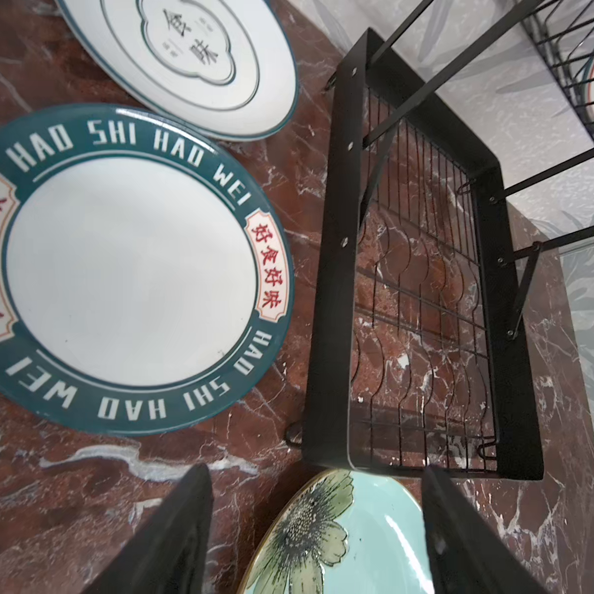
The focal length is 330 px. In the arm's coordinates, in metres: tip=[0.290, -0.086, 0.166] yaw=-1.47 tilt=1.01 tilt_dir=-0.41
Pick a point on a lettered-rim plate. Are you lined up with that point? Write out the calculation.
Lettered-rim plate: at (125, 273)
Spot straight below the gripper: (169, 456)
Offset right in the image ≈ -0.045 m
Offset up in the image ≈ 0.102 m
Image right, in the arm's axes = (cos(yaw), sin(yaw)) = (cos(-1.47), sin(-1.47)) = (0.101, -0.995)
Image up, in the arm's axes = (-sin(yaw), cos(yaw)) = (0.995, 0.101)
Move = offset right × image right + offset up × image up = -0.045 × (0.101, -0.995) + 0.102 × (0.995, 0.101) = (0.097, 0.055) m
Goal = tip + move = (0.290, -0.086) + (0.097, 0.055) = (0.387, -0.031) m
Distance to move = √(0.097² + 0.055²) = 0.112 m
Lined up (within 0.02 m)? 0.112 ≥ 0.02, so no
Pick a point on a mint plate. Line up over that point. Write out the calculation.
Mint plate: at (341, 534)
Spot straight below the gripper: (169, 456)
Offset right in the image ≈ 0.134 m
Offset up in the image ≈ -0.057 m
Image right, in the arm's axes = (cos(yaw), sin(yaw)) = (cos(-1.47), sin(-1.47)) = (0.101, -0.995)
Image up, in the arm's axes = (-sin(yaw), cos(yaw)) = (0.995, 0.101)
Move = offset right × image right + offset up × image up = 0.134 × (0.101, -0.995) + (-0.057) × (0.995, 0.101) = (-0.043, -0.139) m
Goal = tip + move = (0.290, -0.086) + (-0.043, -0.139) = (0.247, -0.225) m
Distance to move = √((-0.043)² + (-0.139)²) = 0.145 m
Lined up before moving (within 0.02 m)? 0.145 ≥ 0.02, so no
